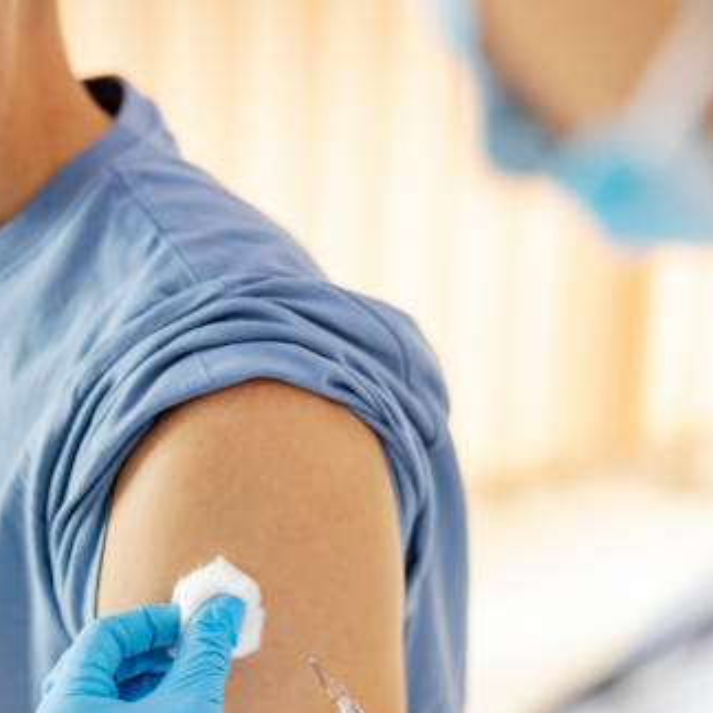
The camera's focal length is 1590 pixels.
**Question:** Do you know how wide the white cotton ball at (221, 586) is? A rough figure will do.
**Answer:** 4 centimeters

**Question:** Estimate depth: the white cotton ball at (221, 586). A rough figure will do.
**Answer:** 60 centimeters

